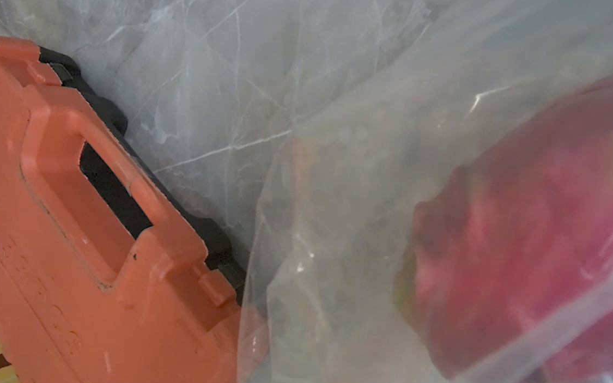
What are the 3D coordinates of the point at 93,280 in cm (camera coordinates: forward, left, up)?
(22.9, 12.3, -5.1)

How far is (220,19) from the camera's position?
24.1cm

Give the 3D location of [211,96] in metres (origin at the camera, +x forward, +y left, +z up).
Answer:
(0.249, 0.058, 0.056)

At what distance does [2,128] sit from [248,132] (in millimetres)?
162

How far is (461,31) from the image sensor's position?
6.62 inches

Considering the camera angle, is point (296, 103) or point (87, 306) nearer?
point (296, 103)

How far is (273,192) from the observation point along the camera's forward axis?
22.7 cm

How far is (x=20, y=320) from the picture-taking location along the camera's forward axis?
28.0 cm

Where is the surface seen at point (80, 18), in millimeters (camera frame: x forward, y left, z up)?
(311, 167, 120)

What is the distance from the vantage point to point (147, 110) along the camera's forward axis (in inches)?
11.07

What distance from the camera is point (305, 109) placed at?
214 millimetres

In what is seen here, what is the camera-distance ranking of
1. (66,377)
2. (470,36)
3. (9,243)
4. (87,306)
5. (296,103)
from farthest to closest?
1. (9,243)
2. (66,377)
3. (87,306)
4. (296,103)
5. (470,36)

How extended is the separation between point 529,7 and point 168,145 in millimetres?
230

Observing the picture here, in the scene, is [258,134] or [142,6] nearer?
[258,134]

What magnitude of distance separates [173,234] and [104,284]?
2.06 inches

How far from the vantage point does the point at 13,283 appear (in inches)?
11.07

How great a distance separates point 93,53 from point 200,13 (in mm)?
110

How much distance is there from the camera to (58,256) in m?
0.25

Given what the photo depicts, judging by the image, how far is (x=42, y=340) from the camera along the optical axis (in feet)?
0.88

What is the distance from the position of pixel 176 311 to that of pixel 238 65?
0.456 ft

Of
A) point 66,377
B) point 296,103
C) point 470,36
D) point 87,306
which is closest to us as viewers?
point 470,36

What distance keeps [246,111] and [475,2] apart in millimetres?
137

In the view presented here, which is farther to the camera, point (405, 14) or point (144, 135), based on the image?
point (144, 135)
